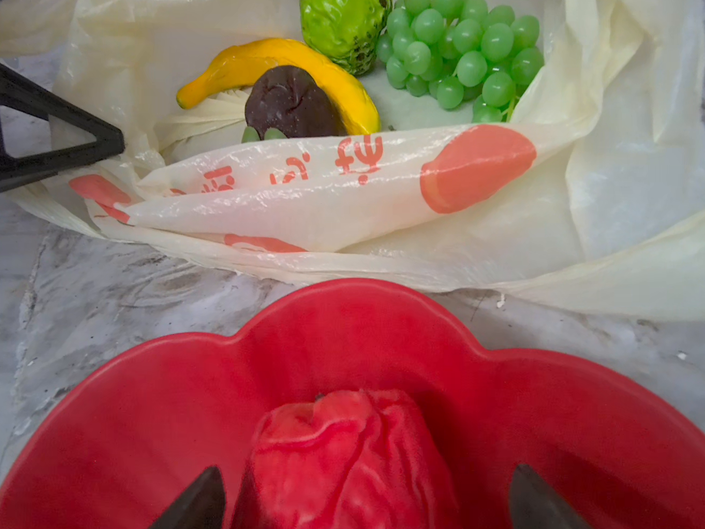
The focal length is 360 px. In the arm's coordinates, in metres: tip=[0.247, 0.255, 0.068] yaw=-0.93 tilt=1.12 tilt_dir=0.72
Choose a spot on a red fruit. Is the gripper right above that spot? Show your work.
Red fruit: pixel (340, 450)
Going straight down, the gripper lands at: (370, 485)
Gap right in the image ≈ -0.006 m
Gap up in the image ≈ 0.005 m
Image right, in the arm's axes = (cos(yaw), sin(yaw)) = (cos(-0.93), sin(-0.93)) = (0.598, -0.802)
Image up, in the arm's axes = (-sin(yaw), cos(yaw)) = (0.802, 0.598)
Move = gap right * image right + gap up * image up = -0.006 * (0.598, -0.802) + 0.005 * (0.802, 0.598) = (0.000, 0.008) m
New position = tip + move = (0.247, 0.255) + (0.000, 0.008) = (0.247, 0.263) m
Length of the move = sqrt(0.000^2 + 0.008^2) = 0.008 m
Lined up (within 0.02 m)? 0.008 < 0.02, so yes
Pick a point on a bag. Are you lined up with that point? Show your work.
Bag: pixel (611, 127)
Going straight down, the gripper lands at: (370, 485)
Gap right in the image ≈ 0.095 m
Gap up in the image ≈ 0.109 m
Image right, in the arm's axes = (cos(yaw), sin(yaw)) = (cos(-0.93), sin(-0.93)) = (0.598, -0.802)
Image up, in the arm's axes = (-sin(yaw), cos(yaw)) = (0.802, 0.598)
Move = gap right * image right + gap up * image up = 0.095 * (0.598, -0.802) + 0.109 * (0.802, 0.598) = (0.144, -0.011) m
New position = tip + move = (0.247, 0.255) + (0.144, -0.011) = (0.391, 0.244) m
Length of the move = sqrt(0.144^2 + (-0.011)^2) = 0.144 m
Lined up (within 0.02 m)? 0.144 >= 0.02, so no
